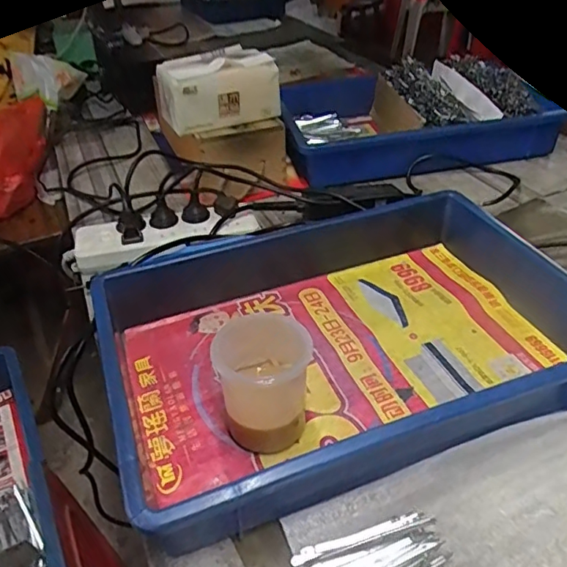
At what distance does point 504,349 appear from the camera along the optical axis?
52.4cm

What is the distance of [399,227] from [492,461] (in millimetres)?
284

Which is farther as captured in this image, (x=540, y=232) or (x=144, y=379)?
(x=540, y=232)

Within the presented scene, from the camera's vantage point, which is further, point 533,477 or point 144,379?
point 144,379

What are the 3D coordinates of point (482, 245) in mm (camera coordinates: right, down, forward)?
(219, -42, 598)

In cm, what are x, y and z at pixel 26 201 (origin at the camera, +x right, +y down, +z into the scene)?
(-43.8, -14.0, 92.6)

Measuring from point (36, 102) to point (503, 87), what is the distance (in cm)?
69.3

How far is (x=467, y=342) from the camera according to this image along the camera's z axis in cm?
53.3

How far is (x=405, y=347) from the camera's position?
0.532 m

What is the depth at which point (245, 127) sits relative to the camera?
0.736 meters

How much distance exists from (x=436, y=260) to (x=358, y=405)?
0.761 feet

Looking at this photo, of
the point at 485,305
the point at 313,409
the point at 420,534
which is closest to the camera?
the point at 420,534

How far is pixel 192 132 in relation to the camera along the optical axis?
697 mm

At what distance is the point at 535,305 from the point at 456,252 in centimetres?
12.7

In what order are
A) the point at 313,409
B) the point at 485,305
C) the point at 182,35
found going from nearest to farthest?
the point at 313,409 < the point at 485,305 < the point at 182,35

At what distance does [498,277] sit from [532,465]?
0.718 feet

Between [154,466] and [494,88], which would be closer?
[154,466]

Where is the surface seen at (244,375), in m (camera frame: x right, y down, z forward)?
(-0.028, 0.066, 0.391)

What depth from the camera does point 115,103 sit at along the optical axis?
97.3 cm

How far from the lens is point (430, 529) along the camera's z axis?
1.252 ft

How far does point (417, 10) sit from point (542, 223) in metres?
1.909

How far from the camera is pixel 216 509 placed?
13.52 inches

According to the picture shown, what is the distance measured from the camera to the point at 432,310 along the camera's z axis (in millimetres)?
568
